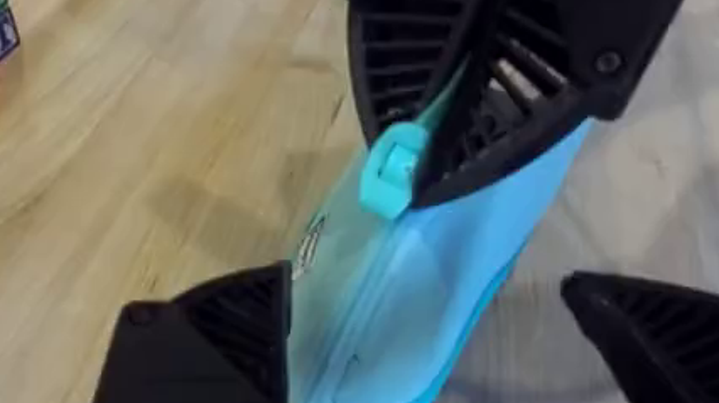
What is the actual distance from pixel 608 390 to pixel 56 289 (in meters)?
0.27

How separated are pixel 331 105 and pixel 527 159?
25.5 centimetres

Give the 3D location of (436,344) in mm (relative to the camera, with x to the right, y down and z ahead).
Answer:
(27, 51, 219)

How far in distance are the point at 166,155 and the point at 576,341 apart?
24.7 centimetres

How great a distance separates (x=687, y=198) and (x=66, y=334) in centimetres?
36.5

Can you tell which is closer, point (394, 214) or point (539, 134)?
point (539, 134)

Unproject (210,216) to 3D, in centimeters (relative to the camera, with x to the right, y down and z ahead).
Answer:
(-8.3, 0.8, 33.4)

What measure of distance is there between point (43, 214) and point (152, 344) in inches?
9.02

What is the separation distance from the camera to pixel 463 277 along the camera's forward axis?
21.7cm

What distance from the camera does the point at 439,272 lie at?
0.20 m

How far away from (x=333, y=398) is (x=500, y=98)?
0.11 metres

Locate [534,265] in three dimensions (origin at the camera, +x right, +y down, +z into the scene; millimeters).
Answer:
(94, 35, 345)

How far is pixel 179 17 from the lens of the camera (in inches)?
18.05

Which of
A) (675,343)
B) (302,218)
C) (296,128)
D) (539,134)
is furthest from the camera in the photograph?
(296,128)

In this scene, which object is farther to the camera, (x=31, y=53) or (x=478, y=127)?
(x=31, y=53)

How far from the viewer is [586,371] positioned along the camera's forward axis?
1.004 ft

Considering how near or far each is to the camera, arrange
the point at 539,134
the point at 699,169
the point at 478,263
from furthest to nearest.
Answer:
the point at 699,169 → the point at 478,263 → the point at 539,134

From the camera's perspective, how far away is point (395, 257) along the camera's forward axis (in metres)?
0.20

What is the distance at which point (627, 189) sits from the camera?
39.7 cm

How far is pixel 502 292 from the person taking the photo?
32.9cm

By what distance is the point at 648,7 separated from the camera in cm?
14.8

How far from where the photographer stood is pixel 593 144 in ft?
1.39

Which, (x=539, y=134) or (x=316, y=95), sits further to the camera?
(x=316, y=95)
